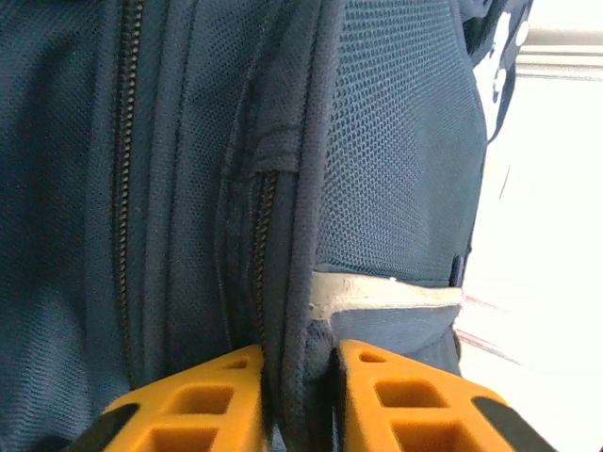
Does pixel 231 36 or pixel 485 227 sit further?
pixel 485 227

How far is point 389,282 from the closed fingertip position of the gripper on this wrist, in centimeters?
3.7

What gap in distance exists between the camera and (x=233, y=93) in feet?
0.27

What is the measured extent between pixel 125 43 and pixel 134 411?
0.07m

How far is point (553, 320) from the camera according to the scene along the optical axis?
24.12 inches

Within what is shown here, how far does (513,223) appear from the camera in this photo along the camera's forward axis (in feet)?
2.21

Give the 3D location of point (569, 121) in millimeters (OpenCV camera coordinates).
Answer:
(496, -186, 663)

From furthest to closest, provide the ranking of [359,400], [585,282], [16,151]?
[585,282] → [16,151] → [359,400]

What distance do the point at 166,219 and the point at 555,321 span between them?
0.72 meters

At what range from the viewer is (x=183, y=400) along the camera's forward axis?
7.0cm

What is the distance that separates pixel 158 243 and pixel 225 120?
33mm

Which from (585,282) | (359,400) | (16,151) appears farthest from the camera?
(585,282)

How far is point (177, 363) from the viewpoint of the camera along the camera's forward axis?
94mm

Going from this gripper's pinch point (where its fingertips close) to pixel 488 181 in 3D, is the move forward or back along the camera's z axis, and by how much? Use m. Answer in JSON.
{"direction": "forward", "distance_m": 0.399}

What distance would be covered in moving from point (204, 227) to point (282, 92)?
0.04 m

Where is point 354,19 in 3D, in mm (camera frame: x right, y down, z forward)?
(12, -42, 75)

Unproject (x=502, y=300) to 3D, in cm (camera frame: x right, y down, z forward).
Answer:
(36.9, 13.9, 65.6)

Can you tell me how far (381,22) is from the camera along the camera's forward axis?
0.276 ft

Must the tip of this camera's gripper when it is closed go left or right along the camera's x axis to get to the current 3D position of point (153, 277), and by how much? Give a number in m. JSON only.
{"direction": "left", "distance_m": 0.035}

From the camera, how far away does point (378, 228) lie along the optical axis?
10.1cm

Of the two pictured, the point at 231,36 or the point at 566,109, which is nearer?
the point at 231,36

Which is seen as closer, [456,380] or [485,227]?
[456,380]

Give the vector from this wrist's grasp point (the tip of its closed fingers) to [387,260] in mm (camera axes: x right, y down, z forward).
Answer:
(26, -23, 16)

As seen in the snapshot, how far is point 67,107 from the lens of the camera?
0.286 ft

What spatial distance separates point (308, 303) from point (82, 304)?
68 millimetres

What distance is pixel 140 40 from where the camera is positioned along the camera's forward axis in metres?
0.08
